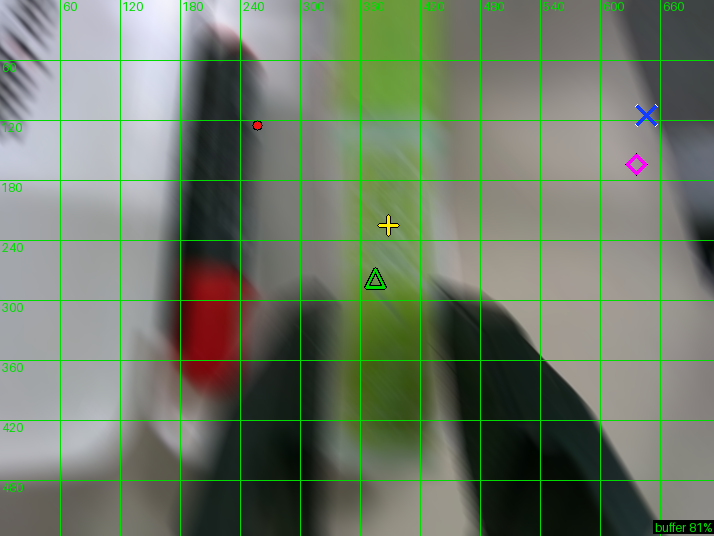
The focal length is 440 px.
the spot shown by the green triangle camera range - 3.7 inches.
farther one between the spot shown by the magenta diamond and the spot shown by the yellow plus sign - The spot shown by the magenta diamond.
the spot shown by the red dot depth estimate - 6.5 inches.
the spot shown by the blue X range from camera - 7.3 inches.
